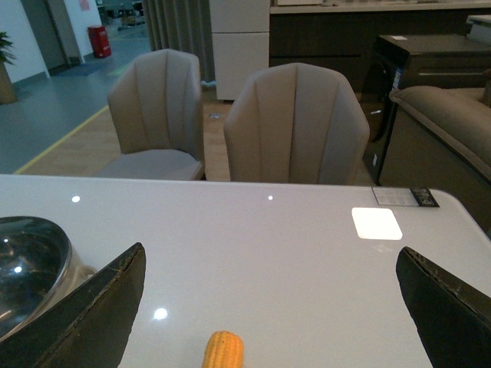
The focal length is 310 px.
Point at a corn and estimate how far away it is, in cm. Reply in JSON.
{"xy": [224, 353], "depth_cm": 36.0}
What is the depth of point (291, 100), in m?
1.046
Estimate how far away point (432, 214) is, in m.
0.687
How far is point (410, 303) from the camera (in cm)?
9.4
